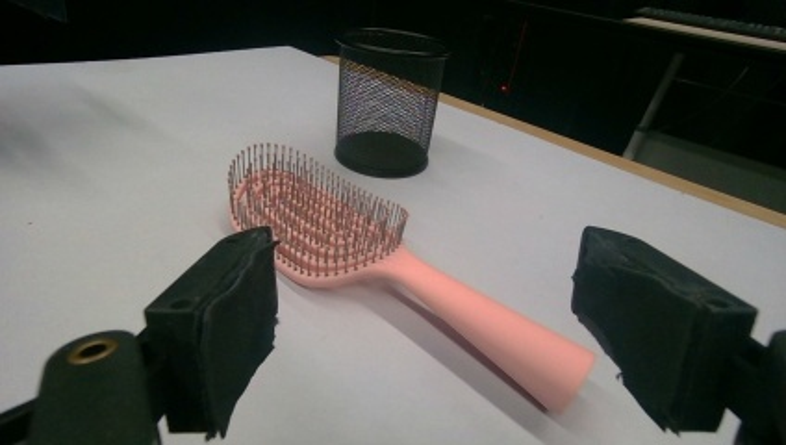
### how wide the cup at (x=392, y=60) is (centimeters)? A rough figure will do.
About 7 cm

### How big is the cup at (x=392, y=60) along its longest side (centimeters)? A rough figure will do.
About 12 cm

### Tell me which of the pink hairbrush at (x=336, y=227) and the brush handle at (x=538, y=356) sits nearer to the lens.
The brush handle

